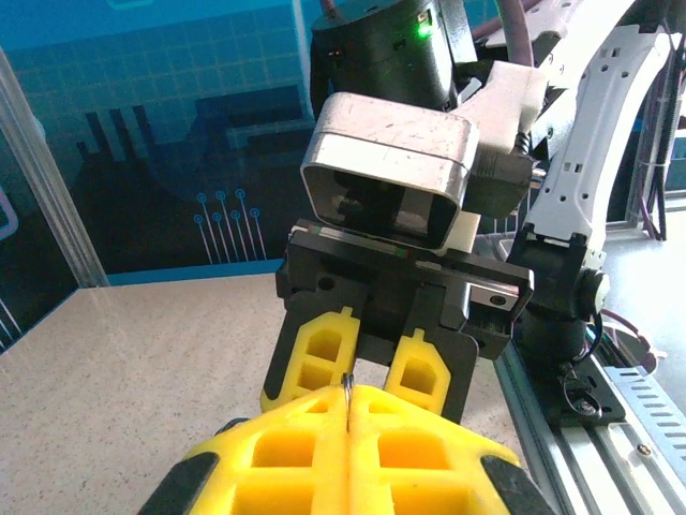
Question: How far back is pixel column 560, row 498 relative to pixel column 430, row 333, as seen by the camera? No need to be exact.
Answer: 19 cm behind.

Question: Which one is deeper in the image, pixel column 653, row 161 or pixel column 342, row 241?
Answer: Pixel column 653, row 161 is the more distant one.

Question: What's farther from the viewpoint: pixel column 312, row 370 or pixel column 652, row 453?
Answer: It's pixel column 652, row 453.

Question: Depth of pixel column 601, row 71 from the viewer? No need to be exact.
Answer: Pixel column 601, row 71 sits about 37 cm away.

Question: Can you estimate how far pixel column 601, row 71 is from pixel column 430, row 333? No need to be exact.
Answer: Around 36 cm, point to point.

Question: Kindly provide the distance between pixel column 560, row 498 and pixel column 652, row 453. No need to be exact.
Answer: I get 9 cm.

